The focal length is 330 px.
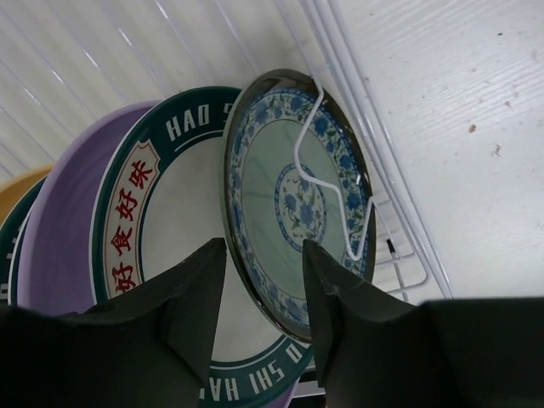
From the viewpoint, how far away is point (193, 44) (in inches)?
8.65

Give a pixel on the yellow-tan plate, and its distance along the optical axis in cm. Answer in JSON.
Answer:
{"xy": [21, 190], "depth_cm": 17.6}

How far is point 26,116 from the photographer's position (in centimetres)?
26.9

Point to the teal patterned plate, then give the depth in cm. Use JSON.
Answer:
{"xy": [297, 187], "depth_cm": 19.5}

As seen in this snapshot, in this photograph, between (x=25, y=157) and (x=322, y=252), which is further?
(x=25, y=157)

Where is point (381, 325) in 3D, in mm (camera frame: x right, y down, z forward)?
(14, 15, 43)

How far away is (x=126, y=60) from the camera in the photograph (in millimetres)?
232

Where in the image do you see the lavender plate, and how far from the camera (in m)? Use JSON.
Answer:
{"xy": [64, 229], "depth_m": 0.122}

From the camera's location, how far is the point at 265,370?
0.20m

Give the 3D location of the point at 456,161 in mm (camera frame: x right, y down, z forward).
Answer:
(135, -35, 245)

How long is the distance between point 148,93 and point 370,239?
0.20 metres

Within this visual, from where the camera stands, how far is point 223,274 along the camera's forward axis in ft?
0.46

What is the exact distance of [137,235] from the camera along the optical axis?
0.483 ft

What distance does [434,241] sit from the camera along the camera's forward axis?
0.959 feet

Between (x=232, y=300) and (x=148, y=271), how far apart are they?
0.175ft

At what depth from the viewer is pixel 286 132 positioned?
0.19 metres

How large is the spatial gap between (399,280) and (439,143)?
146mm

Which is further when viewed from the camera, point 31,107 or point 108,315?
point 31,107

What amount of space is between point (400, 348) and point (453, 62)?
221mm

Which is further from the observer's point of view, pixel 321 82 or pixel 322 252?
pixel 321 82
